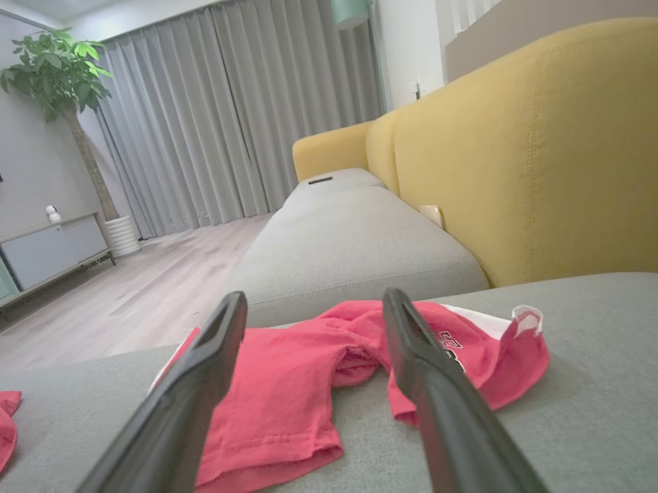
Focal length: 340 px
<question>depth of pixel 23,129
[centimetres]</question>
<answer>262.8</answer>
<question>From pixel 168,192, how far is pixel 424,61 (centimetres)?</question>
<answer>303.5</answer>
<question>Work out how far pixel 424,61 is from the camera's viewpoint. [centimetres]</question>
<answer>197.0</answer>
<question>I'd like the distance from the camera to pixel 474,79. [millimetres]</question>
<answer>728</answer>
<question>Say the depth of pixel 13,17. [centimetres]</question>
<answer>269.9</answer>
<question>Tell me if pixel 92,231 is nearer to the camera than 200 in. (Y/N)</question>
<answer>Y</answer>
